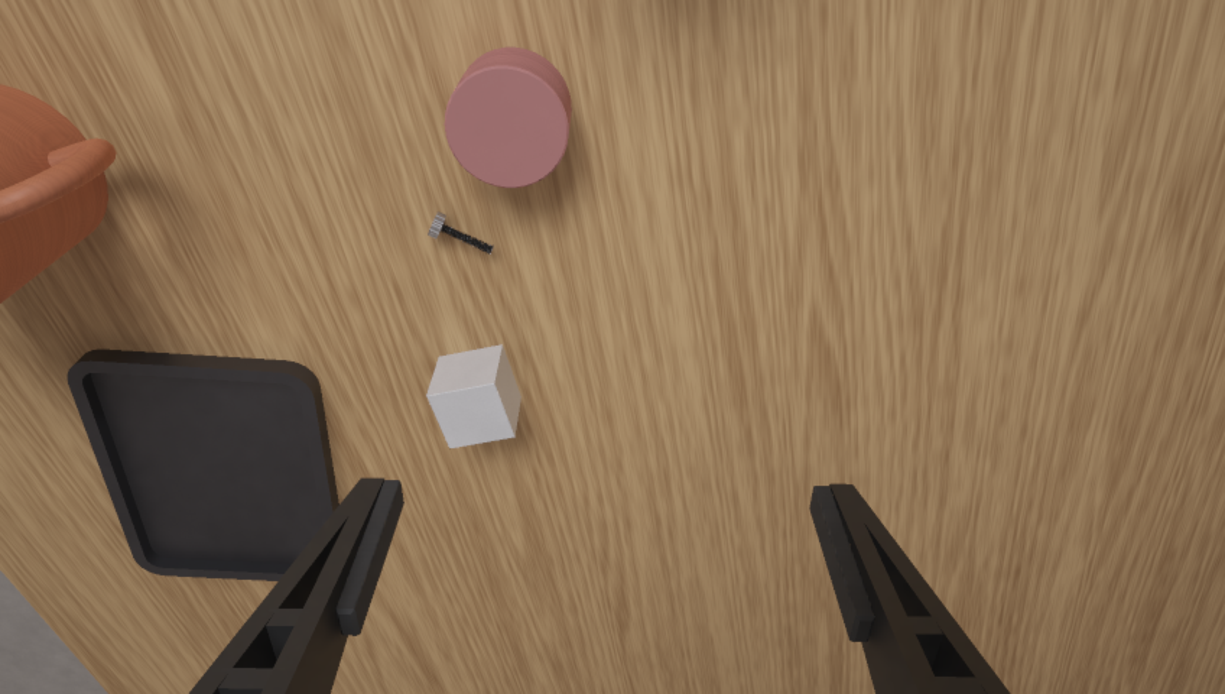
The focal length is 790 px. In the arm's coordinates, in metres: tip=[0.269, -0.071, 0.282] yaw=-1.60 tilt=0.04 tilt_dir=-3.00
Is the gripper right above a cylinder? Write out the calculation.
Cylinder: pixel (509, 117)
Spot straight below the gripper: (608, 68)
Error right in the picture ~ -0.039 m
Error up in the picture ~ -0.012 m
Picture right, in the arm's axes = (cos(yaw), sin(yaw)) = (cos(-1.60), sin(-1.60)) = (-0.029, -1.000)
Picture up, in the arm's axes = (-sin(yaw), cos(yaw)) = (1.000, -0.029)
Move = error right * picture right + error up * picture up = -0.039 * (-0.029, -1.000) + (-0.012) * (1.000, -0.029) = (-0.011, 0.039) m
New position = tip + move = (0.269, -0.071) + (-0.011, 0.039) = (0.258, -0.032) m
Distance to move = sqrt((-0.011)**2 + 0.039**2) = 0.041 m
Lined up (within 0.02 m)? 0.041 >= 0.02, so no
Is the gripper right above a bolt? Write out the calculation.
Bolt: pixel (457, 234)
Spot straight below the gripper: (608, 68)
Error right in the picture ~ -0.068 m
Error up in the picture ~ -0.073 m
Picture right, in the arm's axes = (cos(yaw), sin(yaw)) = (cos(-1.60), sin(-1.60)) = (-0.029, -1.000)
Picture up, in the arm's axes = (-sin(yaw), cos(yaw)) = (1.000, -0.029)
Move = error right * picture right + error up * picture up = -0.068 * (-0.029, -1.000) + (-0.073) * (1.000, -0.029) = (-0.071, 0.070) m
New position = tip + move = (0.269, -0.071) + (-0.071, 0.070) = (0.198, -0.001) m
Distance to move = sqrt((-0.071)**2 + 0.070**2) = 0.100 m
Lined up (within 0.02 m)? 0.100 >= 0.02, so no
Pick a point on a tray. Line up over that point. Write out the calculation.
Tray: pixel (208, 459)
Spot straight below the gripper: (608, 68)
Error right in the picture ~ -0.221 m
Error up in the picture ~ -0.214 m
Picture right, in the arm's axes = (cos(yaw), sin(yaw)) = (cos(-1.60), sin(-1.60)) = (-0.029, -1.000)
Picture up, in the arm's axes = (-sin(yaw), cos(yaw)) = (1.000, -0.029)
Move = error right * picture right + error up * picture up = -0.221 * (-0.029, -1.000) + (-0.214) * (1.000, -0.029) = (-0.208, 0.227) m
New position = tip + move = (0.269, -0.071) + (-0.208, 0.227) = (0.061, 0.156) m
Distance to move = sqrt((-0.208)**2 + 0.227**2) = 0.308 m
Already lined up (within 0.02 m)? 0.308 >= 0.02, so no
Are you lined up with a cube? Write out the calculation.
Cube: pixel (474, 396)
Spot straight below the gripper: (608, 68)
Error right in the picture ~ -0.063 m
Error up in the picture ~ -0.146 m
Picture right, in the arm's axes = (cos(yaw), sin(yaw)) = (cos(-1.60), sin(-1.60)) = (-0.029, -1.000)
Picture up, in the arm's axes = (-sin(yaw), cos(yaw)) = (1.000, -0.029)
Move = error right * picture right + error up * picture up = -0.063 * (-0.029, -1.000) + (-0.146) * (1.000, -0.029) = (-0.144, 0.067) m
New position = tip + move = (0.269, -0.071) + (-0.144, 0.067) = (0.125, -0.004) m
Distance to move = sqrt((-0.144)**2 + 0.067**2) = 0.159 m
Lined up (within 0.02 m)? 0.159 >= 0.02, so no
